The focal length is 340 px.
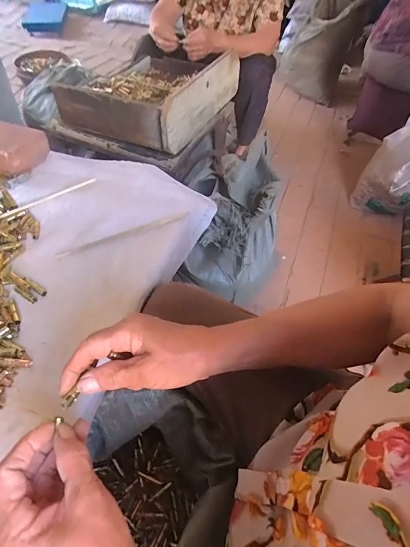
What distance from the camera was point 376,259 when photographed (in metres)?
1.338

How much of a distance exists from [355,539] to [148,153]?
921 millimetres

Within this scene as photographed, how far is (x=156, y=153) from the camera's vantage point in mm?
926

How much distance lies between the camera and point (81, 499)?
22.6 cm

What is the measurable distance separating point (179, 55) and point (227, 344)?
1.182 meters

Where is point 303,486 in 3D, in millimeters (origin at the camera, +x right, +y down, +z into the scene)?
(75, 164, 259)

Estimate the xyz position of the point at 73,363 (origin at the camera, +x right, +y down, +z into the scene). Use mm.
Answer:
(-113, 78, 290)

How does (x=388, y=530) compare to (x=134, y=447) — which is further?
(x=134, y=447)

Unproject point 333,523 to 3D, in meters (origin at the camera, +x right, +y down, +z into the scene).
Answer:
(0.072, 0.140, 0.189)

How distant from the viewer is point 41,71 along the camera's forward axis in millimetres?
1622

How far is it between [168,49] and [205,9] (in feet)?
0.791

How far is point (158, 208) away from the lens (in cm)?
56.1

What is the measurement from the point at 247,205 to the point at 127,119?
0.419 m

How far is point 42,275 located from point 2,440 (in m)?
0.218

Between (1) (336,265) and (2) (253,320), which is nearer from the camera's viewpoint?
(2) (253,320)

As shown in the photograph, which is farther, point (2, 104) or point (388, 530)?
point (2, 104)

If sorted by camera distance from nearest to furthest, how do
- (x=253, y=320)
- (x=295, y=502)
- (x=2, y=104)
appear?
(x=295, y=502)
(x=253, y=320)
(x=2, y=104)

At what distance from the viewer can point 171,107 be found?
2.729ft

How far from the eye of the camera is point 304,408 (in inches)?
14.82

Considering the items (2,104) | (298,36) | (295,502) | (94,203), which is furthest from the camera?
(298,36)

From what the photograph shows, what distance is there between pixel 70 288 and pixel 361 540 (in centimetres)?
41.1

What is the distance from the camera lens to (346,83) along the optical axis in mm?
2140

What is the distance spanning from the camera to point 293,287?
4.225 ft
